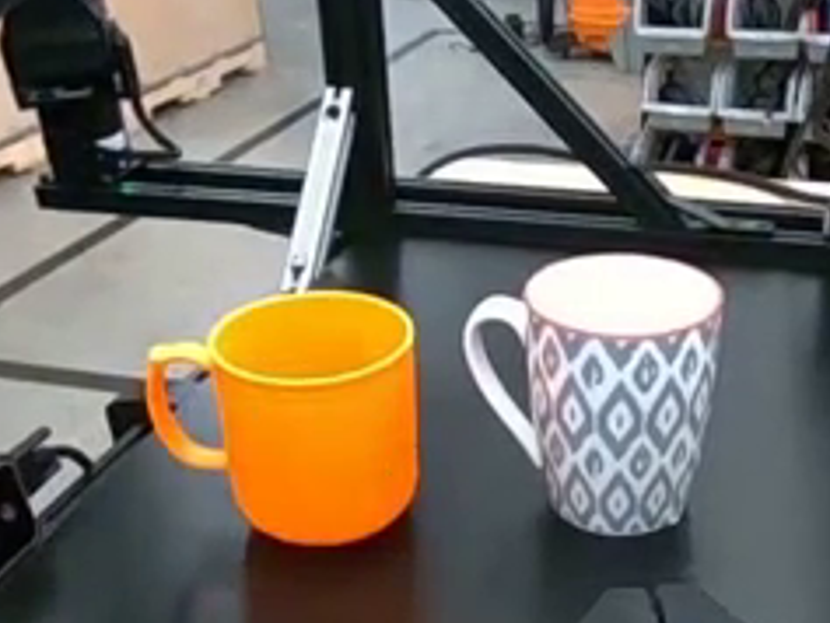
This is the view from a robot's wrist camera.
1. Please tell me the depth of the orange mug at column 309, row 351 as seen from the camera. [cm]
About 49.7 cm.
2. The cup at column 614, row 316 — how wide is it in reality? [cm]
About 10.6 cm.
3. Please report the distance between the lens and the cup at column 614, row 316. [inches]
About 17.9 in.
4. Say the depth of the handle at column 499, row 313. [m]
About 0.484 m.
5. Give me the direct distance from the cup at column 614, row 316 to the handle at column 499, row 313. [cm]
About 5.7 cm.
